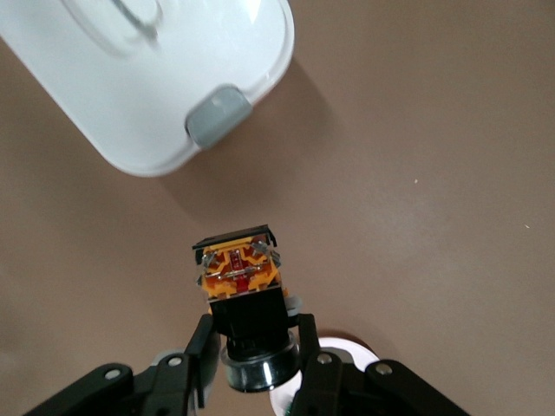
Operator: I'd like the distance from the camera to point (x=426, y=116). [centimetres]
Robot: 45.2 cm
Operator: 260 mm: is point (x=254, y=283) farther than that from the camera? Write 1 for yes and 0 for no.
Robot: 0
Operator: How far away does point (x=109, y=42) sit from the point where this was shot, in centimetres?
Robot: 31.9 cm
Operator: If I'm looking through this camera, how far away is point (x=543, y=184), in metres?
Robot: 0.452 m
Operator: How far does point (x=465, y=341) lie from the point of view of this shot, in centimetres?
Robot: 49.3 cm
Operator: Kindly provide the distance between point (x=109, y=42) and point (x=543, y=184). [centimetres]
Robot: 55.3 cm
